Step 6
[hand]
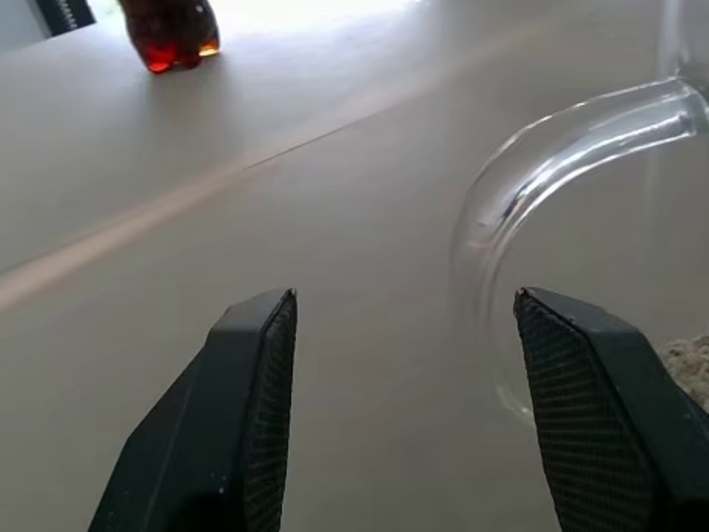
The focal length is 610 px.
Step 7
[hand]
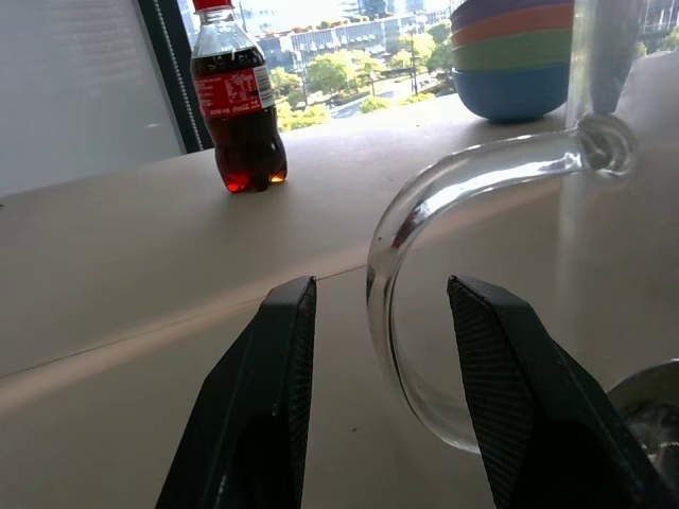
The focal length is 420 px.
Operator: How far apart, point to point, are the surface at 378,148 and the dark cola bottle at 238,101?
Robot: The surface at 378,148 and the dark cola bottle at 238,101 sit about 5.9 inches from each other.
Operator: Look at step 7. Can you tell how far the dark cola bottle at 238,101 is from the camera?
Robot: From the lens, the dark cola bottle at 238,101 is about 12.1 inches away.
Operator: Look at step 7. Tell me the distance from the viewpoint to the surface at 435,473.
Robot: The estimated depth of the surface at 435,473 from the camera is 3.6 inches.
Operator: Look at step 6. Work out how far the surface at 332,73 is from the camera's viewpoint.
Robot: The distance from the camera to the surface at 332,73 is 13.5 inches.
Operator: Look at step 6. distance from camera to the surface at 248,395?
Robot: The surface at 248,395 appears at a camera distance of 2.7 inches.
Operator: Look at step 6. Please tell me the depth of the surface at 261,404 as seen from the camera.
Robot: The distance between the lens and the surface at 261,404 is 2.7 inches.
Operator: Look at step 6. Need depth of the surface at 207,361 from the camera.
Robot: From the lens, the surface at 207,361 is about 2.9 inches away.
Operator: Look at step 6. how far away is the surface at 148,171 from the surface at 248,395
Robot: As the crow flies, the surface at 248,395 to the surface at 148,171 is 9.3 inches.
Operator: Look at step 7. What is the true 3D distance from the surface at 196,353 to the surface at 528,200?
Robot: The distance of the surface at 196,353 from the surface at 528,200 is about 6.9 inches.
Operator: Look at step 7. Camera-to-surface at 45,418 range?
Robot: The camera is separated from the surface at 45,418 by 5.7 inches.
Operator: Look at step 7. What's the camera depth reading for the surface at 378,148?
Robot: Relative to the camera, the surface at 378,148 sits at a depth of 16.0 inches.
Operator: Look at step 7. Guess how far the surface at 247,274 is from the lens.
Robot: The distance between the lens and the surface at 247,274 is 8.5 inches.
